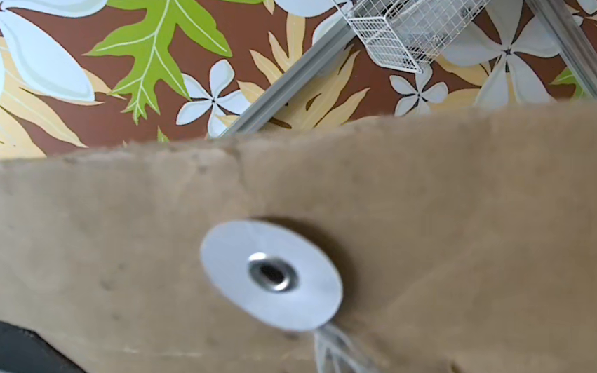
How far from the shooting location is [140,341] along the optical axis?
0.389 ft

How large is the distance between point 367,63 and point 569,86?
38.1 cm

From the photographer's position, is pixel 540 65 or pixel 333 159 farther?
pixel 540 65

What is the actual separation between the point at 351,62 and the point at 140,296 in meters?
0.657

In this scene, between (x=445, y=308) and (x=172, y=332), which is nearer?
(x=445, y=308)

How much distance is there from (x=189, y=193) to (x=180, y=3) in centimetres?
65.3

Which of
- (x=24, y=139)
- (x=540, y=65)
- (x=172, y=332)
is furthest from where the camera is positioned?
(x=540, y=65)

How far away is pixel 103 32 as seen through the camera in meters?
0.681

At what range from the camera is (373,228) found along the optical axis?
0.255 feet

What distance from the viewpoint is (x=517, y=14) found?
73.4 centimetres

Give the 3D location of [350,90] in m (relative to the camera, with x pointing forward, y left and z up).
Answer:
(0.728, -0.085, 0.140)

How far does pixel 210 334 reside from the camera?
105mm

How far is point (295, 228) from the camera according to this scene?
84 millimetres

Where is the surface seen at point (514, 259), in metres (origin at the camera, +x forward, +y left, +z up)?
(0.068, -0.033, -0.011)

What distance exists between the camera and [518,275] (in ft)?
0.226

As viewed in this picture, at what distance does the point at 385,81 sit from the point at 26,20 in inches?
18.41

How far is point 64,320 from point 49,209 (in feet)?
0.113

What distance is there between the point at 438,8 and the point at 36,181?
54.4cm

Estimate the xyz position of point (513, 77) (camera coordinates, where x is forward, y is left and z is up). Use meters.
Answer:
(0.751, -0.372, 0.177)

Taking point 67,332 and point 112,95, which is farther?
point 112,95

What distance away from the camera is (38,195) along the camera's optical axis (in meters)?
0.101

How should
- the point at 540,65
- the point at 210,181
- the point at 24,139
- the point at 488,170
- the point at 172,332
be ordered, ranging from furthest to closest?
1. the point at 540,65
2. the point at 24,139
3. the point at 172,332
4. the point at 210,181
5. the point at 488,170

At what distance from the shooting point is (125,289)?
0.108 meters
